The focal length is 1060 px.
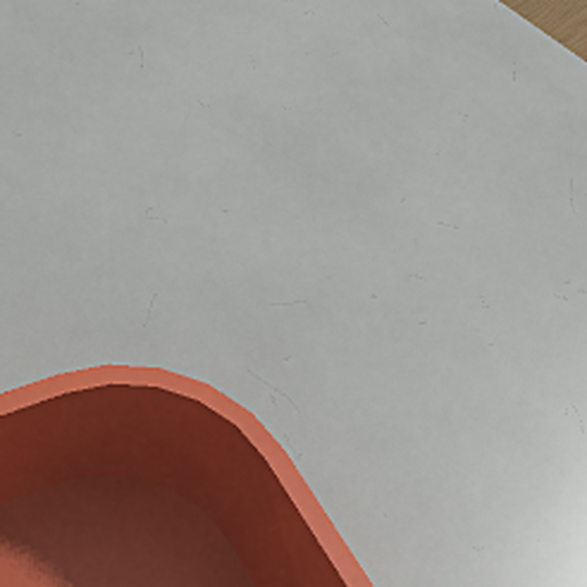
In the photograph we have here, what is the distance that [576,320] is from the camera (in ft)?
1.32

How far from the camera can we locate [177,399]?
27.7cm

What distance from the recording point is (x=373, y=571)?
0.31 meters

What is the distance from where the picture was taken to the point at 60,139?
15.65 inches

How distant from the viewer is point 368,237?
40.3 cm

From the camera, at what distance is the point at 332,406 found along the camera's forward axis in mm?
349

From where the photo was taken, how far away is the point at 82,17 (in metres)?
0.45
